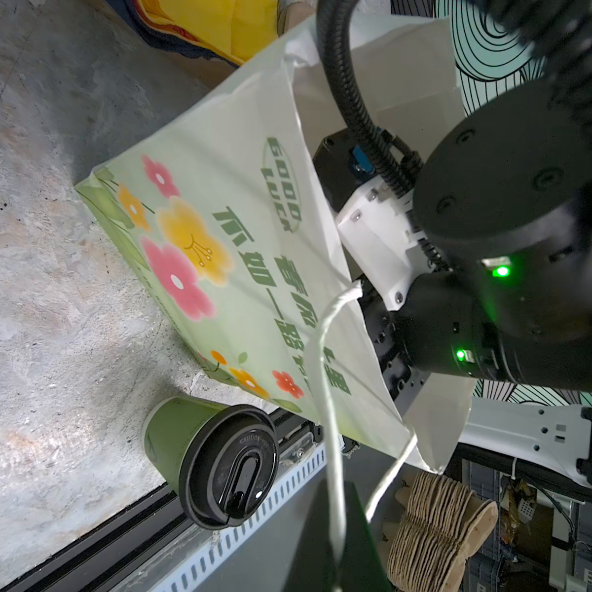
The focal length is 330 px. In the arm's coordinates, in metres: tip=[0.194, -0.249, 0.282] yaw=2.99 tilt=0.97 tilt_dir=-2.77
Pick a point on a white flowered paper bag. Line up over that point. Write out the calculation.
White flowered paper bag: pixel (210, 208)
Spot straight below the gripper: (64, 360)
Error right in the image ≈ 0.018 m
Error up in the image ≈ 0.091 m
Image right, in the arm's axes = (cos(yaw), sin(yaw)) = (cos(2.99), sin(2.99)) = (-0.989, 0.151)
Image up, in the arm's axes = (-sin(yaw), cos(yaw)) = (-0.151, -0.989)
Move = error right × image right + error up × image up = 0.018 × (-0.989, 0.151) + 0.091 × (-0.151, -0.989) = (-0.032, -0.087) m
New position = tip + move = (0.194, -0.249) + (-0.032, -0.087) = (0.162, -0.336) m
Length of the move = √((-0.032)² + (-0.087)²) = 0.093 m
Lined up already (within 0.02 m)? 0.093 ≥ 0.02, so no
